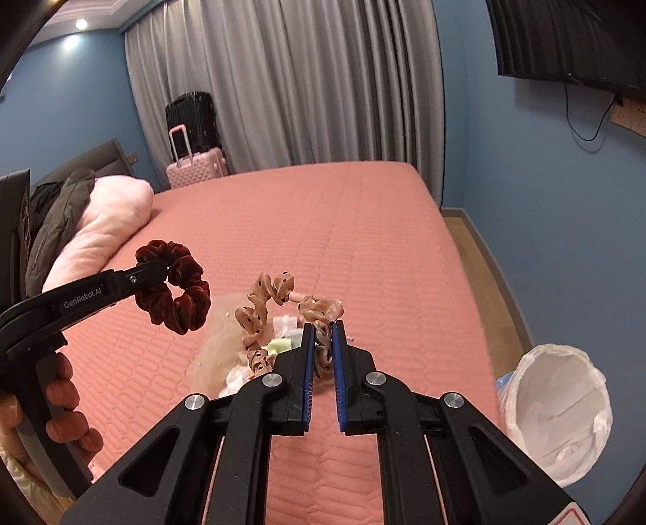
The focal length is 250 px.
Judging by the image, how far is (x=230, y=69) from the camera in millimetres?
1313

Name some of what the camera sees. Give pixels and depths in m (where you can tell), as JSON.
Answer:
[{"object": "lined bin", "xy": [557, 408]}, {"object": "curtains", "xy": [307, 81], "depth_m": 1.366}, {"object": "pink bedspread", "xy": [363, 242], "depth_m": 0.619}]

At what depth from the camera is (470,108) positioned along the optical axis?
119.1cm

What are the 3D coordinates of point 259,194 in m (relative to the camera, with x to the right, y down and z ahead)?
(-0.275, -0.329, 1.045)

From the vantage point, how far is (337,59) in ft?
4.004

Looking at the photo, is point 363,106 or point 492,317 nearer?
point 492,317

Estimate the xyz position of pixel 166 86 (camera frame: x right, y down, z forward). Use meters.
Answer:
(-1.361, -1.608, 1.411)

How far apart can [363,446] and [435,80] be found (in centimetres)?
190.2

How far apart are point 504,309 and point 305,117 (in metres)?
1.736

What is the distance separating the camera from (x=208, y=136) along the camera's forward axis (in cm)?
159.8

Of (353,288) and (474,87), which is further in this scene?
(474,87)

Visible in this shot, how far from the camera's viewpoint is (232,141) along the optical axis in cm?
172.8

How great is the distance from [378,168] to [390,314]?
36.99 inches

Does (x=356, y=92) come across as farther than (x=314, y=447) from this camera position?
Yes

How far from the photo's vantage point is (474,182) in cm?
139.2

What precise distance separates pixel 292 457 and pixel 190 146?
6.664 ft

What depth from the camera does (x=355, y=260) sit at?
56.8 cm

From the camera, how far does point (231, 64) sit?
1.271 meters
